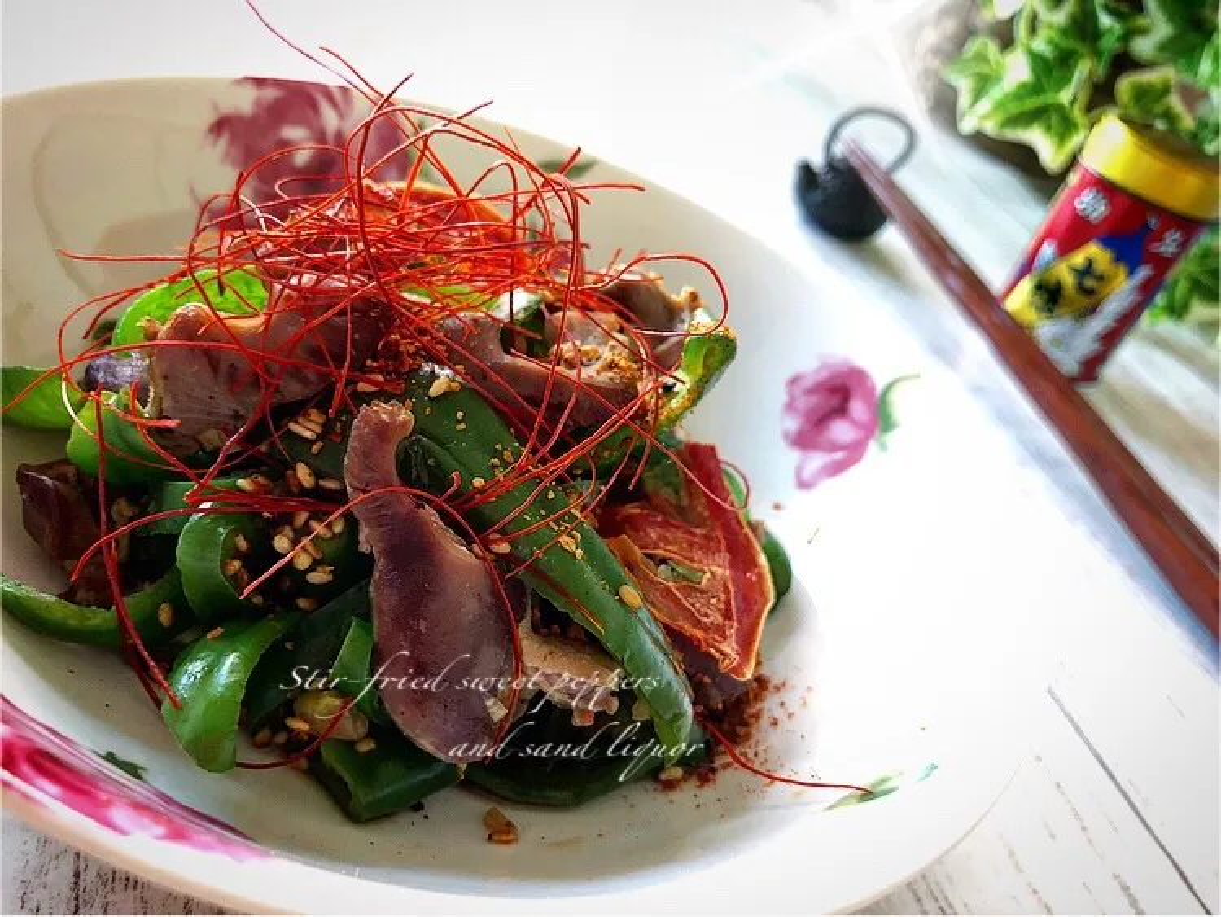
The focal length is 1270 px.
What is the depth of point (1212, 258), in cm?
37.3
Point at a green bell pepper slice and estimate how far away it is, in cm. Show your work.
Location: (554, 561)
Endpoints: (411, 378), (691, 727)
Size in the image = sqrt((691 - 411)^2 + (727 - 378)^2) = 447 px
Physical size ≈ 6.7 cm
Depth = focal length * physical size / size in the image = 1270 * 6.7 / 447 = 19.0 cm
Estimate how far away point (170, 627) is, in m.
0.19
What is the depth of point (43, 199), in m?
0.21
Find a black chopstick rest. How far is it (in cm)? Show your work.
Location: (845, 184)
Endpoints: (824, 230), (881, 109)
Size in the image = sqrt((881 - 824)^2 + (230 - 109)^2) = 134 px
Physical size ≈ 3.9 cm
Depth = focal length * physical size / size in the image = 1270 * 3.9 / 134 = 37.0 cm
